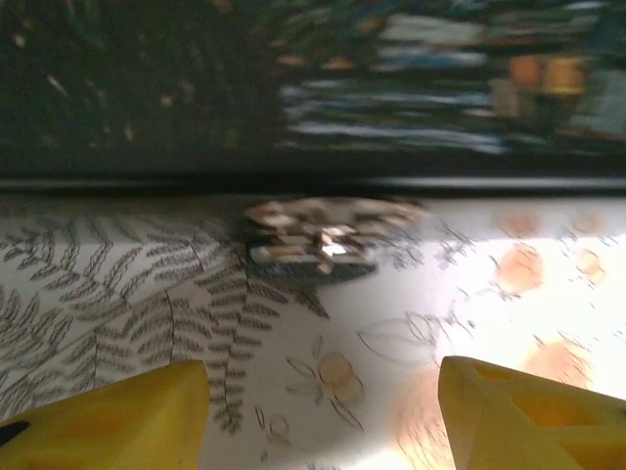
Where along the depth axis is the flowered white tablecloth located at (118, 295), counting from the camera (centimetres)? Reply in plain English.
It's 11.9 cm away.
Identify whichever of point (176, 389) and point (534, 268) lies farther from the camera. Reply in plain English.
Point (534, 268) is the farther one.
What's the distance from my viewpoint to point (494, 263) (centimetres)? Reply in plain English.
The camera is 13.2 cm from point (494, 263).
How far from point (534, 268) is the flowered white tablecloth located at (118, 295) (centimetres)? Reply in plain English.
Somewhere around 14.0 cm.
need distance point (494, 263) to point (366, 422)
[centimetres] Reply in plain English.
My estimate is 6.9 cm.
